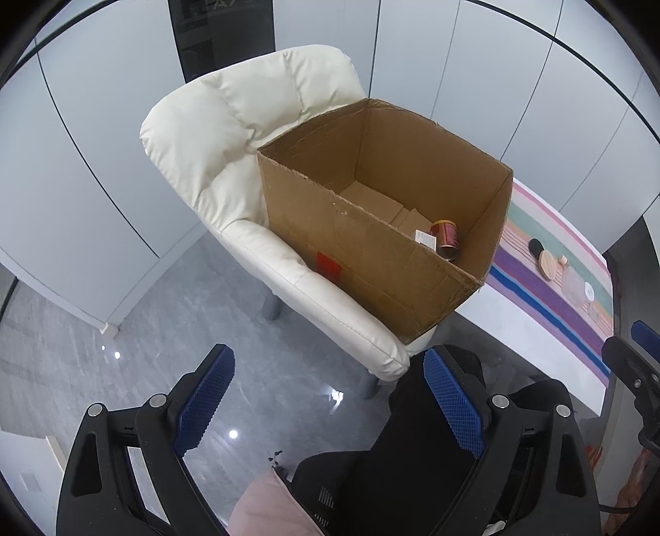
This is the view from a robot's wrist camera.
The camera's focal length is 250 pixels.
> Am I right that the floor @ (164, 321) is closer to the camera than the red can @ (446, 239), or not?
No.
> Am I right that the cream armchair @ (231, 136) is closer to the camera than the open cardboard box @ (371, 264), or not?
No.
> Am I right that the point at (462, 252) is closer to the camera than the point at (385, 234), or not?
No.
> Am I right that the point at (501, 211) is closer to the camera than the point at (159, 238), or not?
Yes.
